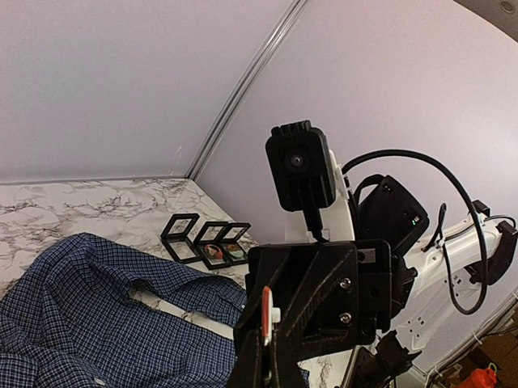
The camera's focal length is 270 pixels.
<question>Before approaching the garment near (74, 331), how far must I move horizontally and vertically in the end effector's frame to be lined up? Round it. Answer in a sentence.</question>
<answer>Move the gripper 25 cm to the left and 19 cm down.</answer>
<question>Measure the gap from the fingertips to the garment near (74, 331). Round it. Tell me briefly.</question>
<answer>33 cm, roughly.</answer>
